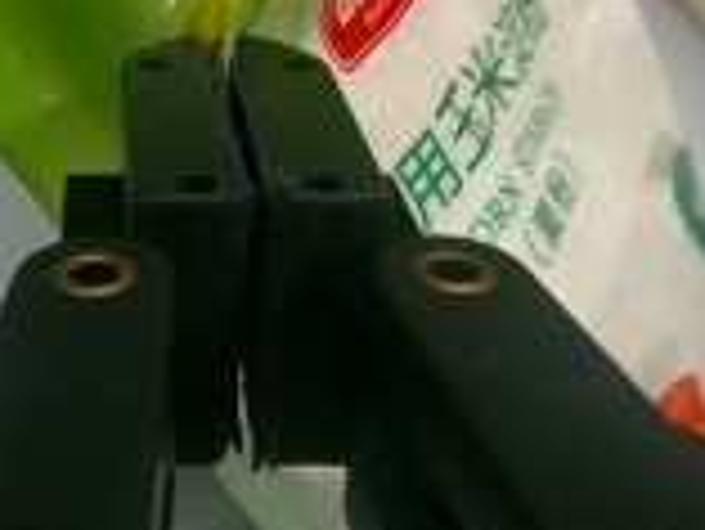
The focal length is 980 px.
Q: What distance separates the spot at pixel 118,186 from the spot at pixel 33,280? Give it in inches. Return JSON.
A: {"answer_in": 1.0}
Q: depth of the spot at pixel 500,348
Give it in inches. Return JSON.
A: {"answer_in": 2.8}
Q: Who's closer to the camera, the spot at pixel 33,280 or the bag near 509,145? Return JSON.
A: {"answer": "spot at pixel 33,280"}
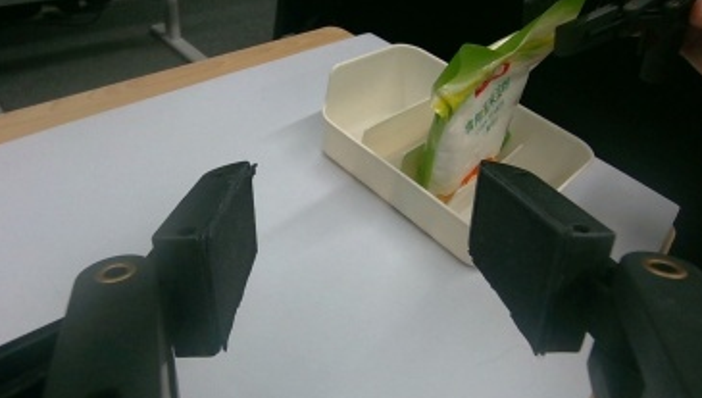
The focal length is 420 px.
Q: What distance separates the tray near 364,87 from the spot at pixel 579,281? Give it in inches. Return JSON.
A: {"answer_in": 15.9}
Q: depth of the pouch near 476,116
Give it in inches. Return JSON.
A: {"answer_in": 12.9}
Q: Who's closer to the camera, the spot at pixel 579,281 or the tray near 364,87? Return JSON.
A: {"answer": "spot at pixel 579,281"}
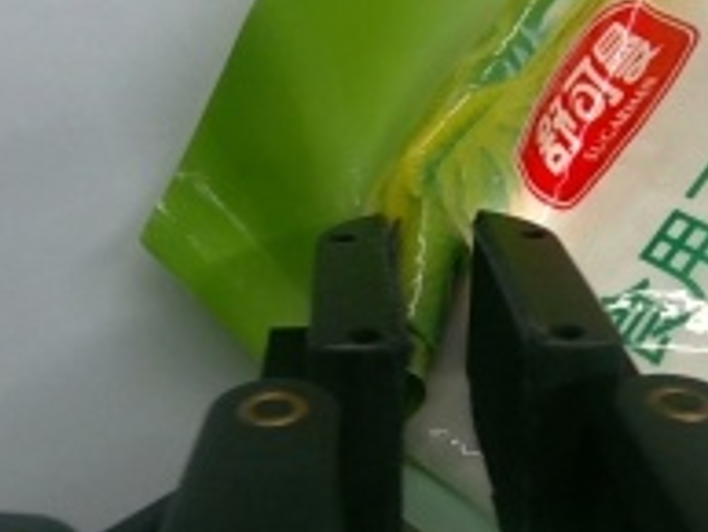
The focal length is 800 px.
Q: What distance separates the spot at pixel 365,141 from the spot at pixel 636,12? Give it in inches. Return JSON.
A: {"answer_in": 1.7}
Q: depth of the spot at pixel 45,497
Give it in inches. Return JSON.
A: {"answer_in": 3.8}
